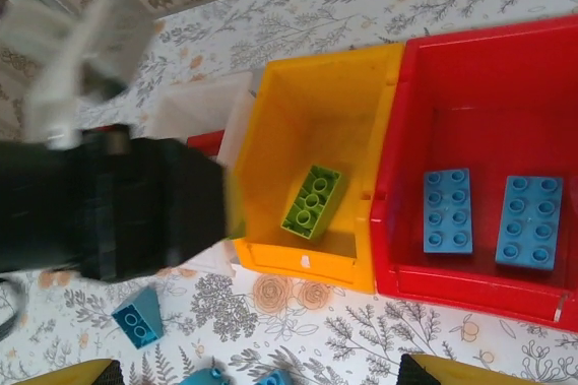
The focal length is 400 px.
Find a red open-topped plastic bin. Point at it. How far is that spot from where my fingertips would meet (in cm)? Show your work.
Where the fingertips would meet: pixel (260, 375), depth ≈ 9.3 cm
Red open-topped plastic bin: pixel (391, 184), depth ≈ 25.5 cm
Ahead = object depth − fingertip depth = 25.5 − 9.3 = 16.2 cm
Right of the fingertips ≈ 8.6 cm
Down from the fingertips ≈ -6.1 cm
Straight-line distance = √(ahead² + right² + down²) = √(16.2² + 8.6² + (-6.1)²) = 19.3 cm
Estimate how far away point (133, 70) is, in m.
0.182
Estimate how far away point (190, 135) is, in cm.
44.5
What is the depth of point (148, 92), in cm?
57.4
